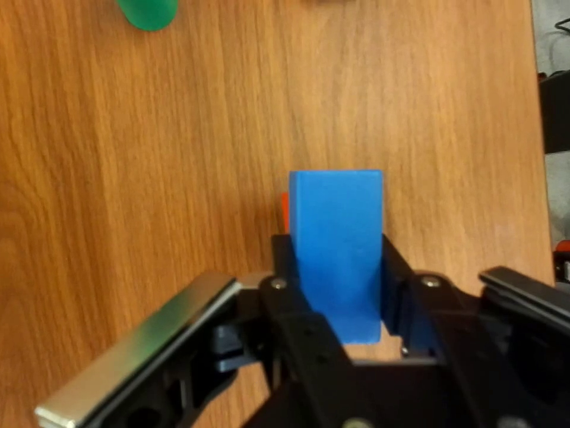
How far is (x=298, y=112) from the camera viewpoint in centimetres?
25.3

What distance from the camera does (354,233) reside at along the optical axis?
0.153 meters

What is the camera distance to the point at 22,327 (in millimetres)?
242

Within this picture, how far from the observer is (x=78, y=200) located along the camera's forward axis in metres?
0.243

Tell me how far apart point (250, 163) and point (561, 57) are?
3.793ft

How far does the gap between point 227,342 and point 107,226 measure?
15.7cm

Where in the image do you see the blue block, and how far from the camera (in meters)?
(339, 208), 0.153 meters

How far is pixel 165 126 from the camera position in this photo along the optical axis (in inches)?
9.70

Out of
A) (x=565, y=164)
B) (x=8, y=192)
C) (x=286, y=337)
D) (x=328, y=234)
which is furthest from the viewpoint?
(x=565, y=164)

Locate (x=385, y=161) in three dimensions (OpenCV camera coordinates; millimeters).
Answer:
(58, -30, 257)

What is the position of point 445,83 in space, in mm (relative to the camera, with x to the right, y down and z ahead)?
(93, -76, 259)

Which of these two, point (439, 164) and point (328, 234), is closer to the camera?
point (328, 234)

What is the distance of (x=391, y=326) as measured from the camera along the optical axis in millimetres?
145

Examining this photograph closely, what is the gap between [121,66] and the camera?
243 mm

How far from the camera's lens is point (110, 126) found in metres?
0.243

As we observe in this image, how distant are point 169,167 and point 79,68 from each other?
2.96 inches

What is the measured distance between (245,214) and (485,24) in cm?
17.7

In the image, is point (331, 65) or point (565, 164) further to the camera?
point (565, 164)
